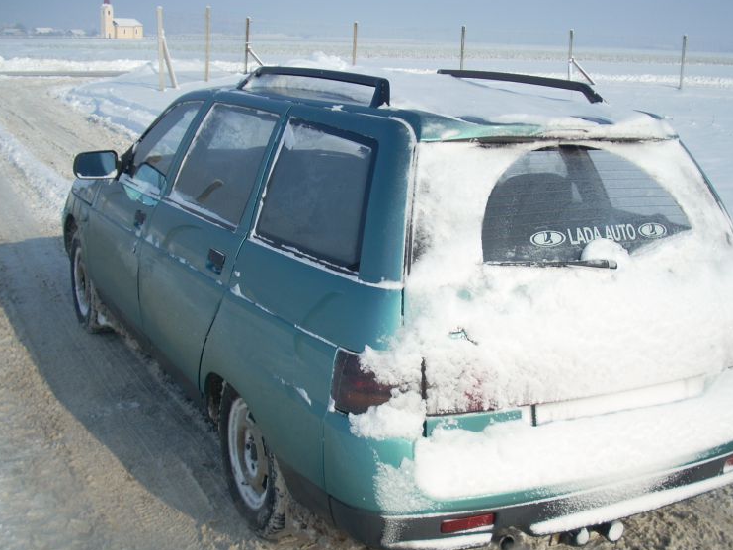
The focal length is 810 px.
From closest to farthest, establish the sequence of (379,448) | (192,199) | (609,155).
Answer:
(379,448), (609,155), (192,199)

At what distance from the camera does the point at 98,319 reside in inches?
218

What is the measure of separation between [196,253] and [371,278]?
132 centimetres

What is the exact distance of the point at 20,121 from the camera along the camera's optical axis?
1784 cm

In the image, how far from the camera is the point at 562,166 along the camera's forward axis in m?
2.92

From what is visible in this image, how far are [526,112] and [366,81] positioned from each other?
0.69 metres

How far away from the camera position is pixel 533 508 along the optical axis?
255 cm

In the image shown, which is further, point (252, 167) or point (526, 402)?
point (252, 167)

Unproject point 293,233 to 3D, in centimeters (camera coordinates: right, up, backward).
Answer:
(-27, 15, -305)

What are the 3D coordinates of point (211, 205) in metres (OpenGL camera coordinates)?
(-0.70, 0.31, -3.72)

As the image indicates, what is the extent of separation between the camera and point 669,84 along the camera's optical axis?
31.4 m

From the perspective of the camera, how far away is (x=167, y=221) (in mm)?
4010

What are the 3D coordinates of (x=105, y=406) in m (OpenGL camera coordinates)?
(-1.44, -0.73, -4.53)

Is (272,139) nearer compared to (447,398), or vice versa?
(447,398)

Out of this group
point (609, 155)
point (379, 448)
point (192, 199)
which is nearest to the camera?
point (379, 448)

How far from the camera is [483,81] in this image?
5171 mm

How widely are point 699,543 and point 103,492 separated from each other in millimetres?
2544

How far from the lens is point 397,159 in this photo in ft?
8.78

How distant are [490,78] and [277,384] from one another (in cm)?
228

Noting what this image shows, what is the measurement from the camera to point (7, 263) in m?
7.37

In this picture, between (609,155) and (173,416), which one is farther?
(173,416)

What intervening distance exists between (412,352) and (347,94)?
160 centimetres

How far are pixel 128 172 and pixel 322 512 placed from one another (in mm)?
2889
